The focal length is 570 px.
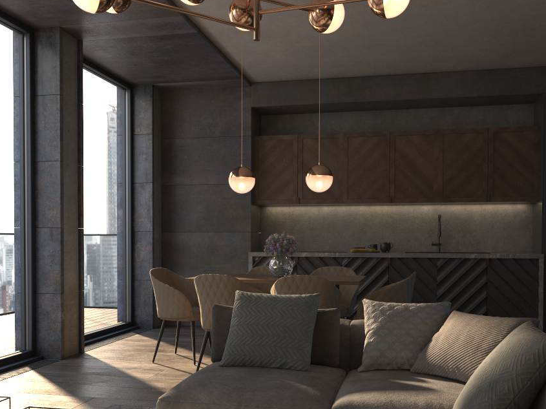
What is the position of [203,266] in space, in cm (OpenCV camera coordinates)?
(-88, 79, 724)

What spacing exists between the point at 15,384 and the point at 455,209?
17.1ft

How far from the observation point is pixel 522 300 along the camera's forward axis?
6.24 metres

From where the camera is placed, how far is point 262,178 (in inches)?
287

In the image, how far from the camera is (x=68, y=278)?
211 inches

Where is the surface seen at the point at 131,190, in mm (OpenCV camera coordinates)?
(-1740, -160, 7117)

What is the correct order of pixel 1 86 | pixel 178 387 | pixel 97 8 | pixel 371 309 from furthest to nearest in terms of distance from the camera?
pixel 1 86
pixel 371 309
pixel 178 387
pixel 97 8

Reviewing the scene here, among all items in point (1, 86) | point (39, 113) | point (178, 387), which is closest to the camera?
point (178, 387)

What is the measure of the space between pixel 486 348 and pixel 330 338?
892mm

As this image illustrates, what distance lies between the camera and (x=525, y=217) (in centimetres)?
686

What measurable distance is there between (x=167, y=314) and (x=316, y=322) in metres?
2.11

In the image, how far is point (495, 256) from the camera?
634 centimetres

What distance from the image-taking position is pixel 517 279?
6274mm

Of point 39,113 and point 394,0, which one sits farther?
point 39,113

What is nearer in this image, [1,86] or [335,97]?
[1,86]

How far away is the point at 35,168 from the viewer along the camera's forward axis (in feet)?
17.4

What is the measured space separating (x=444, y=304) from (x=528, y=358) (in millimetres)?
1494

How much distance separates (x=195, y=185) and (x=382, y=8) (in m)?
5.00

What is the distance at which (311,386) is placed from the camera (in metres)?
2.74

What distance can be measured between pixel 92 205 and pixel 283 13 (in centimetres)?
291

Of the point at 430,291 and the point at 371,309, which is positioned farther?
the point at 430,291

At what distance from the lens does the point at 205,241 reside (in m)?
7.25

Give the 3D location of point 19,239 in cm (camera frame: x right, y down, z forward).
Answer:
(-225, 31, 510)
